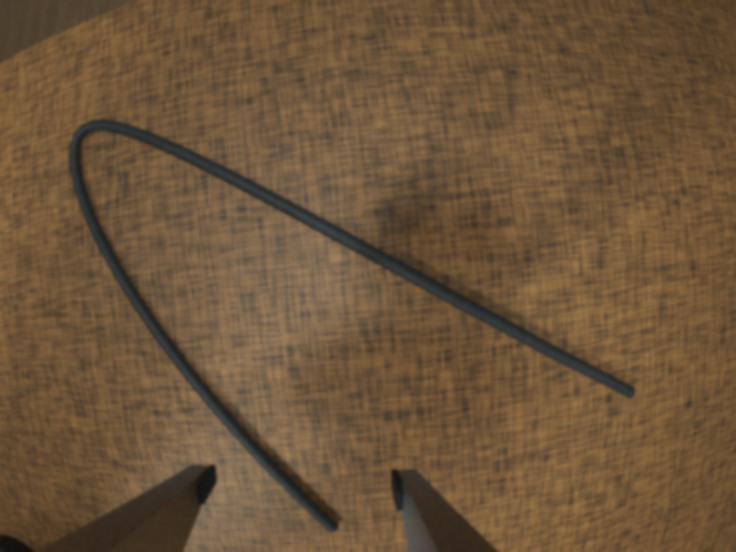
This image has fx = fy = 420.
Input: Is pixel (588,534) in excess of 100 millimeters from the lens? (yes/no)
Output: Yes.
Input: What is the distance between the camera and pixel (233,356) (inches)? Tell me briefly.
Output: The camera is separated from pixel (233,356) by 7.3 inches.
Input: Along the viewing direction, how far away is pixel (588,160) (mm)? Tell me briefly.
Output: Relative to the camera, pixel (588,160) sits at a depth of 182 millimeters.
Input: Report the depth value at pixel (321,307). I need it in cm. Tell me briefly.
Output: The estimated depth of pixel (321,307) from the camera is 18.5 centimeters.
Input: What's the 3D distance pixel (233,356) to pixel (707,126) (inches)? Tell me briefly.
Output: The Euclidean distance from pixel (233,356) to pixel (707,126) measures 11.3 inches.
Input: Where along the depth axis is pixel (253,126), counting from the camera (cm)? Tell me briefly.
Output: Along the camera's viewing axis, pixel (253,126) is 18.3 centimeters out.
